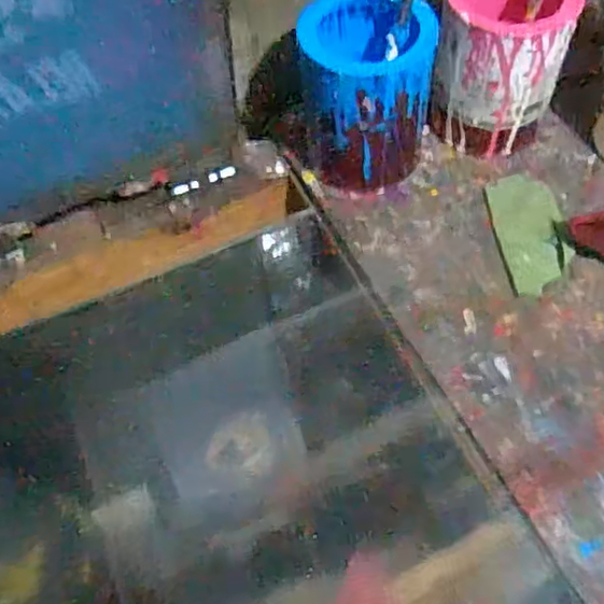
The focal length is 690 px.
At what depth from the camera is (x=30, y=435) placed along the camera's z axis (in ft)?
1.63

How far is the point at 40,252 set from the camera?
60.9cm

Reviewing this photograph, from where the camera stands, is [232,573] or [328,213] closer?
[232,573]

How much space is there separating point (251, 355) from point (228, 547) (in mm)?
148

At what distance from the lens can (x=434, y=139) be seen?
65.3 cm

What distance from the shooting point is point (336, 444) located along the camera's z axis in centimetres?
50.5

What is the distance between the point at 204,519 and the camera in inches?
18.38

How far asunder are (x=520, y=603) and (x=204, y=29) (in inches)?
17.18

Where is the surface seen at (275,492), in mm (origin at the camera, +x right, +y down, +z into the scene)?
(-19, 134, 484)

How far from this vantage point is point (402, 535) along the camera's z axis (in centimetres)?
46.5

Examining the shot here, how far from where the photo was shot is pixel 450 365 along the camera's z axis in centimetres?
53.3

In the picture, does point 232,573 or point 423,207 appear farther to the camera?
point 423,207

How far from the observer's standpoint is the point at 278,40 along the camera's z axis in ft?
2.07

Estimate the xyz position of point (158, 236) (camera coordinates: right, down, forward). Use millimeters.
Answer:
(-135, -62, 654)

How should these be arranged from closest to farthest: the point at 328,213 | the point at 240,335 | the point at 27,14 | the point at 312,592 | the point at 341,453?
the point at 27,14 → the point at 312,592 → the point at 341,453 → the point at 240,335 → the point at 328,213

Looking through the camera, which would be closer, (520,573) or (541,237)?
(520,573)

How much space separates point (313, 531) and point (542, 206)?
34.5 cm

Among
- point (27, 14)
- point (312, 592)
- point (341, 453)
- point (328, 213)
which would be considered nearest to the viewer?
point (27, 14)

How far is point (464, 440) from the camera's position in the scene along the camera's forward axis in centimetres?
50.2

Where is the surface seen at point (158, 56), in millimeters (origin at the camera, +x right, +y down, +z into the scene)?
(-99, -169, 477)

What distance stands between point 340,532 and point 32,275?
357 millimetres
